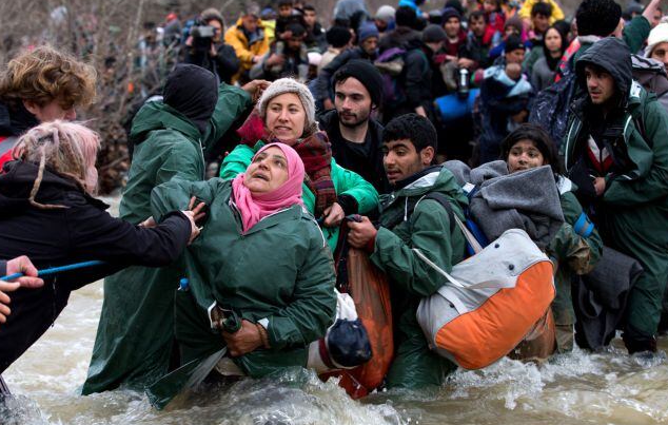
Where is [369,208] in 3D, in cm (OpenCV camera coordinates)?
(19, -2, 558)

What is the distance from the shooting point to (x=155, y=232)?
4.31 m

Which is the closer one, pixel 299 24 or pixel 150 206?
pixel 150 206

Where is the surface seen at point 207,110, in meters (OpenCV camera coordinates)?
(-0.69, -0.55, 5.53)

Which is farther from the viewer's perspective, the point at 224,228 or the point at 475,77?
the point at 475,77

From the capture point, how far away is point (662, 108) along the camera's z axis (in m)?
6.17

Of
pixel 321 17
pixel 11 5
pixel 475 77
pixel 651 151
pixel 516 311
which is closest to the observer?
pixel 516 311

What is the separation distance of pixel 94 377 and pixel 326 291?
144cm

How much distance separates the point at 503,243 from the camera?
5.37 metres

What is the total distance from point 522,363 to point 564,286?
55cm

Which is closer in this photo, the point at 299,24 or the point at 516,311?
the point at 516,311

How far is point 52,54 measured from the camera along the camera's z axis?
4.67m

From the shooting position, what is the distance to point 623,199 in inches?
243

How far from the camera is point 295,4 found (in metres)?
13.5

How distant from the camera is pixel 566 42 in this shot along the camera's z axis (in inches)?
412

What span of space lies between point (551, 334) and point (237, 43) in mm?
9138

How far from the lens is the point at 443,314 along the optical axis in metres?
5.17

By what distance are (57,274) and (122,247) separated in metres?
0.28

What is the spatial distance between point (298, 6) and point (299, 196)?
8.56 metres

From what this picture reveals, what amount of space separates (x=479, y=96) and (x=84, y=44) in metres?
5.41

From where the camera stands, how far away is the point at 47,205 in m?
4.00

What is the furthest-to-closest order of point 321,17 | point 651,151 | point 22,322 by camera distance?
point 321,17, point 651,151, point 22,322

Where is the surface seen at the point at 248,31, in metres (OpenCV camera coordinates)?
(-1.20, -2.53, 14.24)
